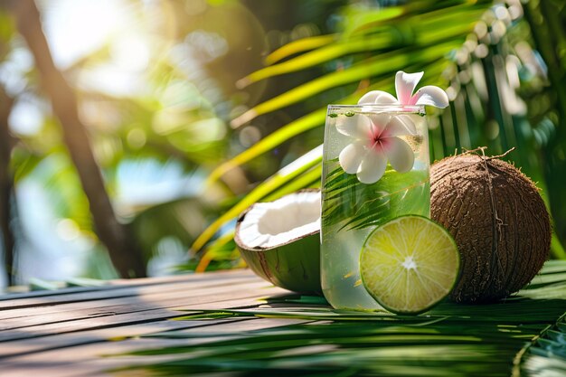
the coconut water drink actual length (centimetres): 12.9
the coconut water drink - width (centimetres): 6.8
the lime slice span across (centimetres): 5.7
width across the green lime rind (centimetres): 5.7
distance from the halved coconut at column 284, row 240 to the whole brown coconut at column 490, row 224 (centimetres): 14.3
